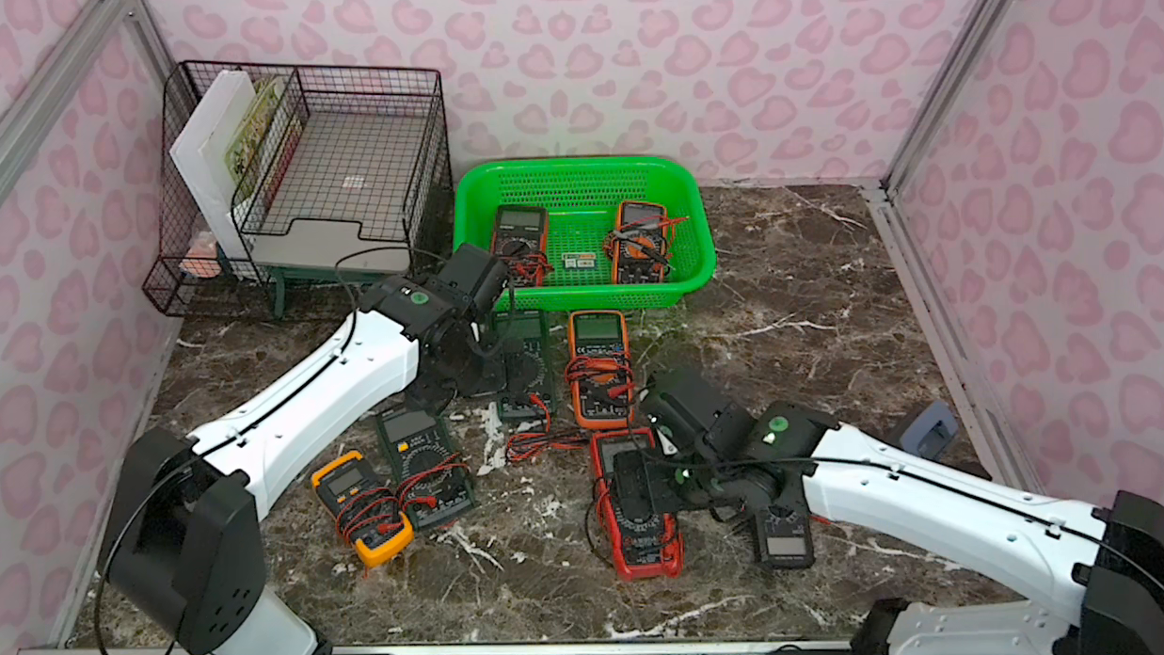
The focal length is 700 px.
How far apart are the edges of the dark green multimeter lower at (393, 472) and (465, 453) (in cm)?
9.2
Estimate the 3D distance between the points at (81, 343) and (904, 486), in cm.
93.3
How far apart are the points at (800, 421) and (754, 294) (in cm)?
52.5
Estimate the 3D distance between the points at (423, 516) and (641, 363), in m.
0.37
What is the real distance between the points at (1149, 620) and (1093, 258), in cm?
60.1
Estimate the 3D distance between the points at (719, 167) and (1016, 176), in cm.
43.6
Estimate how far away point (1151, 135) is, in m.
0.78
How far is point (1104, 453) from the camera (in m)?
0.84
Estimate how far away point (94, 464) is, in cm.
93.4
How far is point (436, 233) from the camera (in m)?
1.05
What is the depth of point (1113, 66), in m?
0.82
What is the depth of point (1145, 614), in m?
0.40
